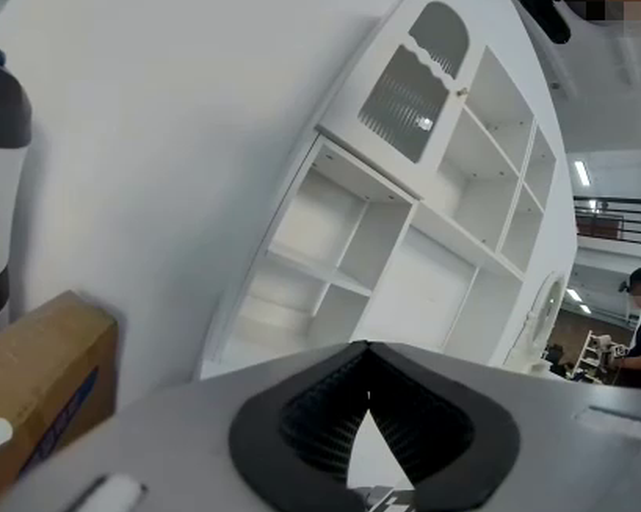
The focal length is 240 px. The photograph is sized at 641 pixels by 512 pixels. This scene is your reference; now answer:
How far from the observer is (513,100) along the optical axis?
59.7cm

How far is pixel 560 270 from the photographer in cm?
142.8

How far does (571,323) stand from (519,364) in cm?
731.6

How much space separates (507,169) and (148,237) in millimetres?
1136

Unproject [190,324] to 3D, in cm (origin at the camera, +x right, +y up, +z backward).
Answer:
(-37.9, -20.2, -66.6)

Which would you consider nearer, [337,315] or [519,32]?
[337,315]

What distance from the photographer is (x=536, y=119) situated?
60.0cm

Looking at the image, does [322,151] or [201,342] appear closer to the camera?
[322,151]

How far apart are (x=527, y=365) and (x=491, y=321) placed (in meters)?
0.925

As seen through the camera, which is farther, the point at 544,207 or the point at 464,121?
the point at 544,207

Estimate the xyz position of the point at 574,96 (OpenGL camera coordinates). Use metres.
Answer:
(4.674, 2.962, -2.230)

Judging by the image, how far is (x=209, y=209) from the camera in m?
0.613

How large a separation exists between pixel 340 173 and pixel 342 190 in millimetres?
134

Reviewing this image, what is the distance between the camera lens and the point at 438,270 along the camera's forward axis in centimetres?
89.5

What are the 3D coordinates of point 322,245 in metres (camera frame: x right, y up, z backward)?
(0.004, 0.033, -0.711)

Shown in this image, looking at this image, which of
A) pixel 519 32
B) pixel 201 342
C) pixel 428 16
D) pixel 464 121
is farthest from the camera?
pixel 519 32

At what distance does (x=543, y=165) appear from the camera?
0.748 meters

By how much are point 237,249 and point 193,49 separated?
57.8 cm

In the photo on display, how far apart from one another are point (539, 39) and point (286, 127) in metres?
5.241

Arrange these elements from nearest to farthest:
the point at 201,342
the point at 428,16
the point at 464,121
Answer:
the point at 428,16 < the point at 464,121 < the point at 201,342

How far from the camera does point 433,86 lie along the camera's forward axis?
17.20 inches

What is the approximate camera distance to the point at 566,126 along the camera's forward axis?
2.709 metres

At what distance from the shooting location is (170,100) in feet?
1.695
